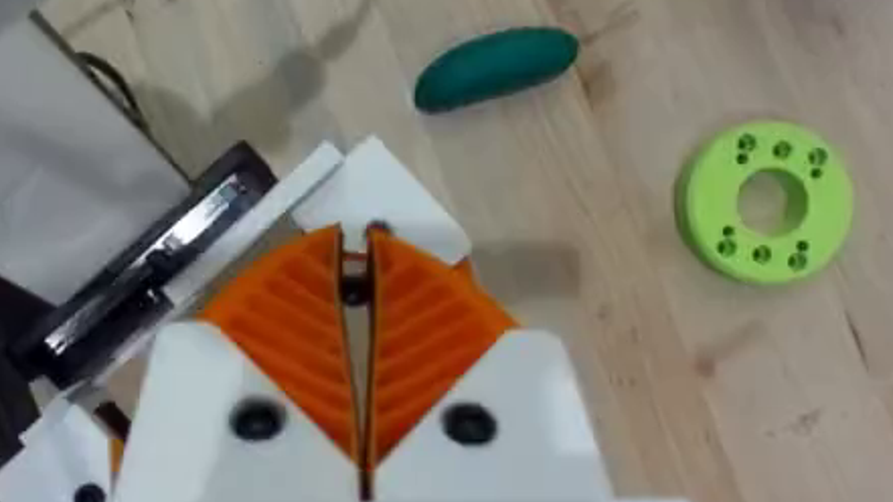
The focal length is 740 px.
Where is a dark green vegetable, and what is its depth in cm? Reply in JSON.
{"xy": [503, 63], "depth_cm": 39.0}
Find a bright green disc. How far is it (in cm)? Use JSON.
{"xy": [772, 146], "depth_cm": 39.3}
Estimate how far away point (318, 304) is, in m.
0.146
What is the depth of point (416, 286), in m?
0.149
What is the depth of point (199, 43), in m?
0.428
